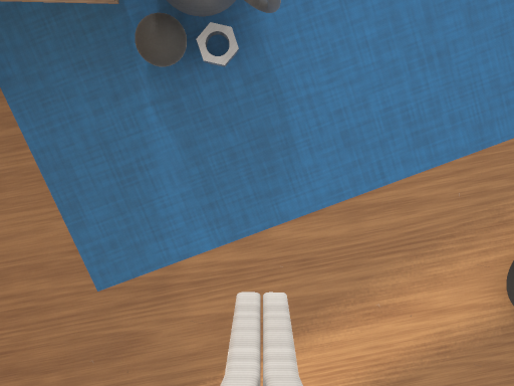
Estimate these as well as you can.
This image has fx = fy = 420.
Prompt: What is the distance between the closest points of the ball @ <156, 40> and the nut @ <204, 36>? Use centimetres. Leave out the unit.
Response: 0.8

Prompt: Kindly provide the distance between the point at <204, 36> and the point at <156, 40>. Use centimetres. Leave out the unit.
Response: 4.5

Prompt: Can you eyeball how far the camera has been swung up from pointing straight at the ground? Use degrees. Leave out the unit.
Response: 11

